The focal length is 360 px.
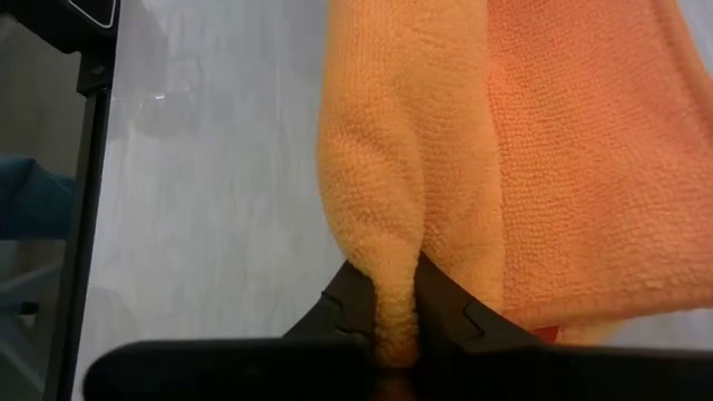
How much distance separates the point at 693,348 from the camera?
0.094 metres

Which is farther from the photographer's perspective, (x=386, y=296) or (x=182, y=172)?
(x=182, y=172)

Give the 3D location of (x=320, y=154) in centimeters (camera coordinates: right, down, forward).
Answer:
(-1.0, -1.2, 9.4)

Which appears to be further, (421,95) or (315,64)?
(315,64)

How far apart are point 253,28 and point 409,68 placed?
88 mm

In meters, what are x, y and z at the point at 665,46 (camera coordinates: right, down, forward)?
(0.096, -0.049, 0.111)

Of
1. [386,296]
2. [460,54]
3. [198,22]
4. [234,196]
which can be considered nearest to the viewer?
[386,296]

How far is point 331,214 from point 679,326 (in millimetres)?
96

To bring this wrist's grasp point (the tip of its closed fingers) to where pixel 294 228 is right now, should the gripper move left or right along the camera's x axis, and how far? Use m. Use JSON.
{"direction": "left", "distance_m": 0.032}

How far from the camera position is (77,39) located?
0.175m

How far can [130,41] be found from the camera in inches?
6.39

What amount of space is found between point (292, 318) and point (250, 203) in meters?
0.042

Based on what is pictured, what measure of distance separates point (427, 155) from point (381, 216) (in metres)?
0.023

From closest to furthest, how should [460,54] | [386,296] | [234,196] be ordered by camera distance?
[386,296], [460,54], [234,196]

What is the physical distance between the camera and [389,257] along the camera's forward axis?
0.276 ft

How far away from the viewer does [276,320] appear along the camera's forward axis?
0.370 ft

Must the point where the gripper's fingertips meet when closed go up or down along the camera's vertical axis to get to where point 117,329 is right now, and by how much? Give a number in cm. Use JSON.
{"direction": "down", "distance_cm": 2.5}

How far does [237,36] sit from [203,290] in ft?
0.339

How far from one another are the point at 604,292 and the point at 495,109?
0.203 feet

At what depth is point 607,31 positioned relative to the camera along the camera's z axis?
11.8 cm

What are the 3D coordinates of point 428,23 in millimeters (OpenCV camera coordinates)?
(19, -49, 98)

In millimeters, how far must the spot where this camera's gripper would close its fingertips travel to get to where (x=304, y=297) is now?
30

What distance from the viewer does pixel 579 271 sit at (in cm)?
9.7

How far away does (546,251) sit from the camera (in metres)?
0.101

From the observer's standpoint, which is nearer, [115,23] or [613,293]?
[613,293]

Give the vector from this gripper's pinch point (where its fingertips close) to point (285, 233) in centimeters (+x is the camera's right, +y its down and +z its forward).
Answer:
(-3.5, -0.8, 1.2)

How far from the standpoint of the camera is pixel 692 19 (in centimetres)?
11.3
